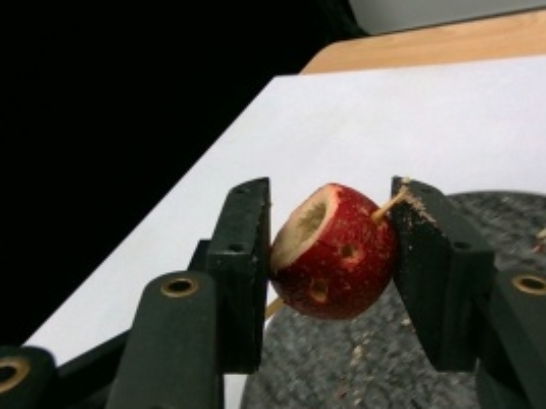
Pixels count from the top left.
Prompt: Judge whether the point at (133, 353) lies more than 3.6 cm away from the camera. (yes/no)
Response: yes

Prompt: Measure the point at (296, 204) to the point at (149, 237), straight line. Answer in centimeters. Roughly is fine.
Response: 20 cm

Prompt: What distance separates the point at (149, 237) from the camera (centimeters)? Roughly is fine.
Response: 50 cm

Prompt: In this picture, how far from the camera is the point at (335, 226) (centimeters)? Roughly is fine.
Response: 9 cm

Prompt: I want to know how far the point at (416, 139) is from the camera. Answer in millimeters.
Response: 337 mm

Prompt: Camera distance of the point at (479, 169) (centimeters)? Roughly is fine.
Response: 28 cm

